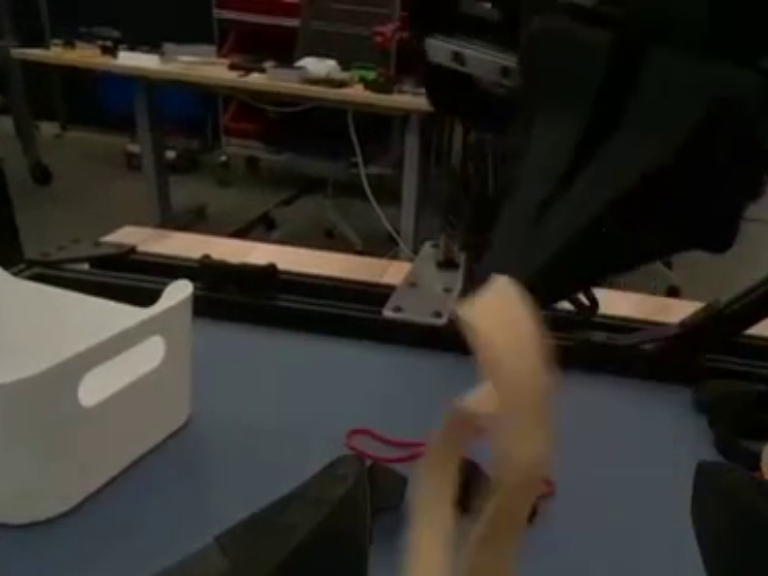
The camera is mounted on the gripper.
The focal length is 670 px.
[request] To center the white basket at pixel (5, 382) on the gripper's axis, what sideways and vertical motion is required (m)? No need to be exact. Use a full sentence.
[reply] Aligning the claw with the white basket at pixel (5, 382) in the end effector's frame takes 0.20 metres left and 0.04 metres down.
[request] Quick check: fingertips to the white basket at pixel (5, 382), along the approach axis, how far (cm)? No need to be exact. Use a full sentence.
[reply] To be level with the white basket at pixel (5, 382), the gripper must still advance 15 centimetres.
